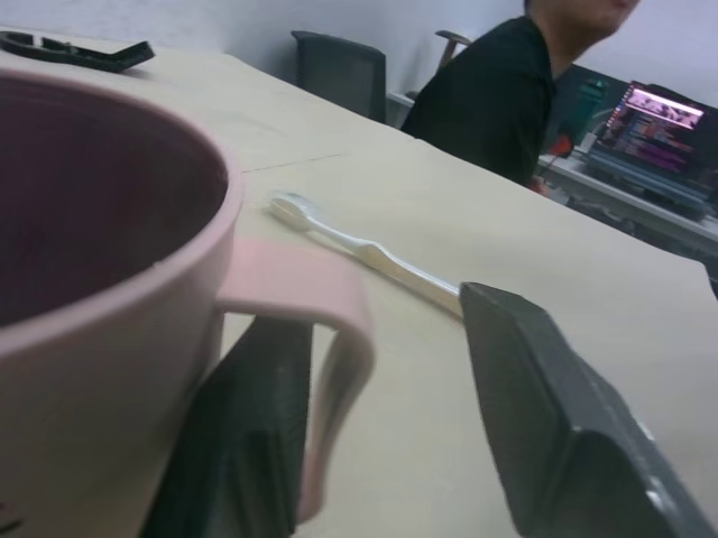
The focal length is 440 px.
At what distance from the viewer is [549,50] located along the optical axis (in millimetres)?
948

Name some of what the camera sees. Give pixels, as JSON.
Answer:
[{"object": "lit screen", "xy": [662, 123]}, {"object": "loop handle", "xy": [337, 336]}]

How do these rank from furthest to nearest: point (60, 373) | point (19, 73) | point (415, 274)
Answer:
1. point (415, 274)
2. point (19, 73)
3. point (60, 373)

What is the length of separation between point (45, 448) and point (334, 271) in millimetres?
53

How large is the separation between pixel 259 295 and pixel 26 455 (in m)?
0.039

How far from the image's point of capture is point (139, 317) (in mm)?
65

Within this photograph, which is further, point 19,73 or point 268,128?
point 268,128

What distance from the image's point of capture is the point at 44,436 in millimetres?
61

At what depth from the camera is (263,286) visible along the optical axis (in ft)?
0.250

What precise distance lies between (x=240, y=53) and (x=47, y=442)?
3.083ft

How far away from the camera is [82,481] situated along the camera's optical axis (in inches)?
2.80

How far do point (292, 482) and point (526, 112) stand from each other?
1.014m

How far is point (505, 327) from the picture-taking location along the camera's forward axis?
0.074 meters

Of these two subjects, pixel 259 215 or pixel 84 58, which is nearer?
pixel 259 215

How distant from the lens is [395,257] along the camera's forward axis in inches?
12.00

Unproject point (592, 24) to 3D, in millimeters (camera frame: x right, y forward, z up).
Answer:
(482, 900, 510)

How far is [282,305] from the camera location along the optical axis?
0.075 meters

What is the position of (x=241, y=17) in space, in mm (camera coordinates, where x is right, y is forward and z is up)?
(-224, 835, 485)
